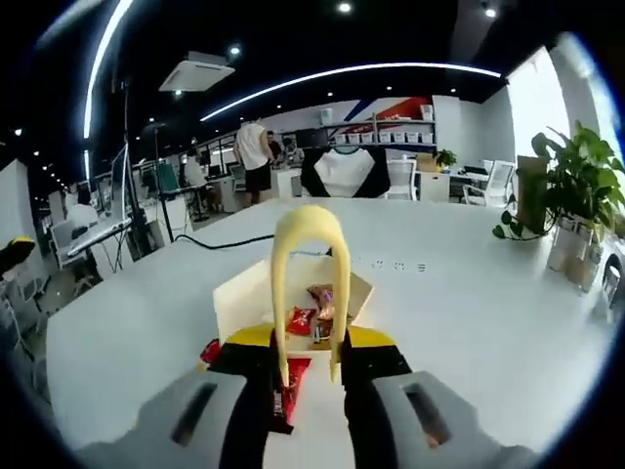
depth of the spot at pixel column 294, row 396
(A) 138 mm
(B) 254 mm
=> A
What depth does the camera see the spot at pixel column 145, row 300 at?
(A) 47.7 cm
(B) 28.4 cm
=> B
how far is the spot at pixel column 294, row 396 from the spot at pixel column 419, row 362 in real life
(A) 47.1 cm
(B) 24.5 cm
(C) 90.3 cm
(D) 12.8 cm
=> D
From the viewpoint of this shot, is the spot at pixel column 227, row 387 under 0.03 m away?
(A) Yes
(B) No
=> B
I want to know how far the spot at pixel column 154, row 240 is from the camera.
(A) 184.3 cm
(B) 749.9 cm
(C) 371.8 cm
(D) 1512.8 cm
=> A
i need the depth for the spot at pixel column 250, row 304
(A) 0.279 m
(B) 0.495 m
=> A
